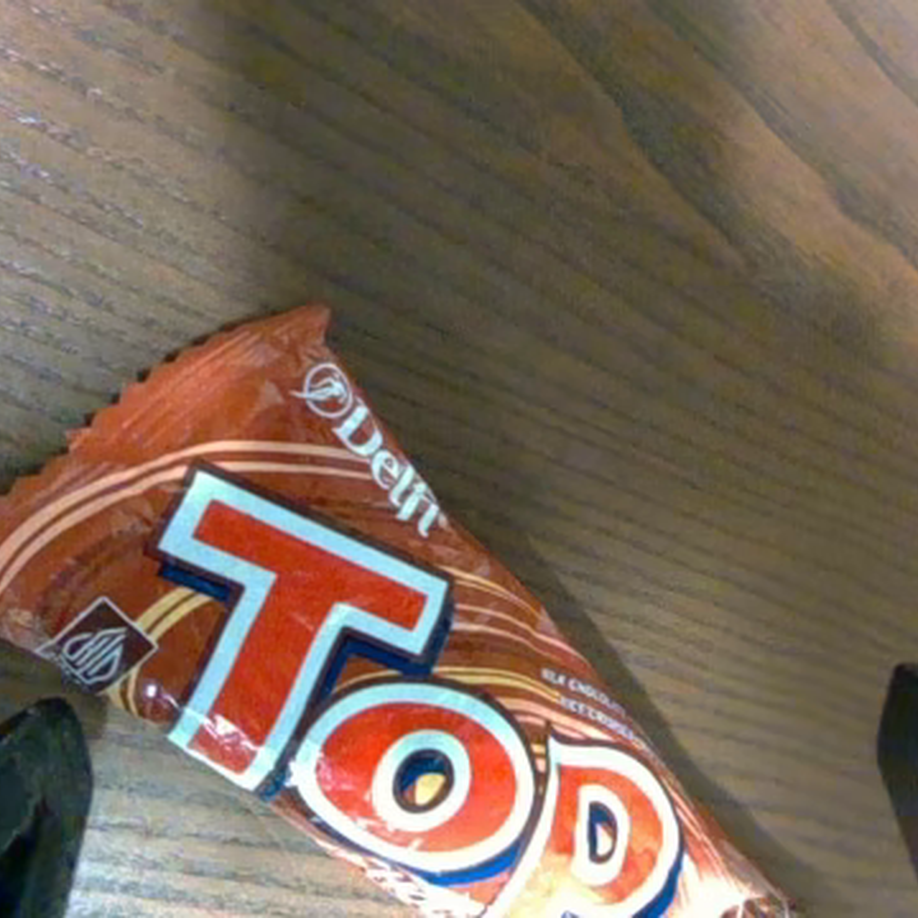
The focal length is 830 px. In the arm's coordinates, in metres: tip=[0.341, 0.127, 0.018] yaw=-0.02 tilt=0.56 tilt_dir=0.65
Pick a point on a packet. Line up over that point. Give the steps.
Packet: pixel (233, 564)
Spot straight below the gripper: (443, 744)
Gap right in the image ≈ -0.022 m
Gap up in the image ≈ 0.023 m
Image right, in the arm's axes = (cos(yaw), sin(yaw)) = (cos(-0.02), sin(-0.02)) = (1.000, -0.020)
Image up, in the arm's axes = (-sin(yaw), cos(yaw)) = (0.020, 1.000)
Move = gap right · image right + gap up · image up = -0.022 · (1.000, -0.020) + 0.023 · (0.020, 1.000) = (-0.022, 0.023) m
Target = tip + move = (0.341, 0.127) + (-0.022, 0.023) = (0.319, 0.150) m
Distance to move = √((-0.022)² + 0.023²) = 0.032 m
Lined up before the move (within 0.02 m)? 0.032 ≥ 0.02, so no
